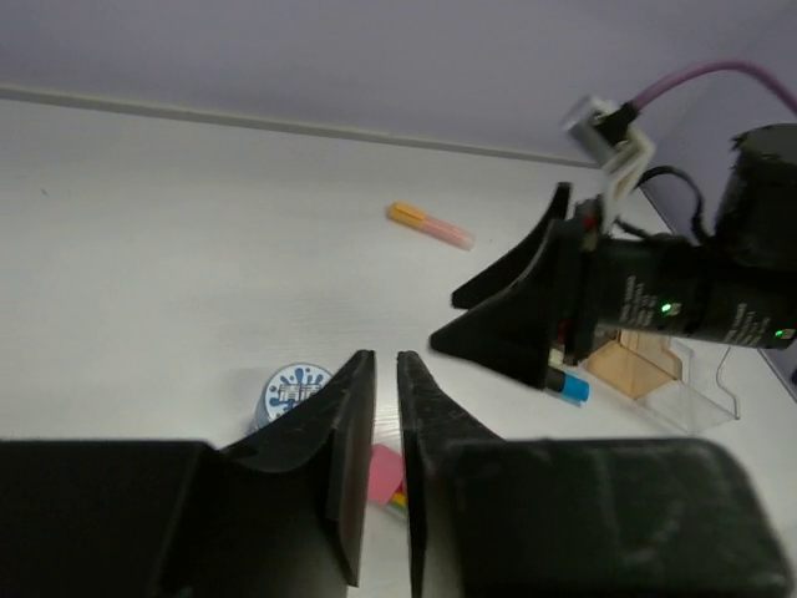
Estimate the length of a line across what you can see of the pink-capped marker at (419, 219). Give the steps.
True size ≈ 12.0 cm
Edge pixels: (388, 207), (474, 242)
Size in the image = √((474 - 388)² + (242 - 207)²) = 93 px
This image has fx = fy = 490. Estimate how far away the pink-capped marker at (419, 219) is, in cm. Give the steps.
Distance = focal length · true size / size in the image = 490 · 12.0 / 93 = 63.2 cm
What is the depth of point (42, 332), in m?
0.388
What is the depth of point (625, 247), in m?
0.264
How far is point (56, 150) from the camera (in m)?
0.494
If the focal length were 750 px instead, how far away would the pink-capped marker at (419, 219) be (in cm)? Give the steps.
Distance = focal length · true size / size in the image = 750 · 12.0 / 93 = 96.8 cm
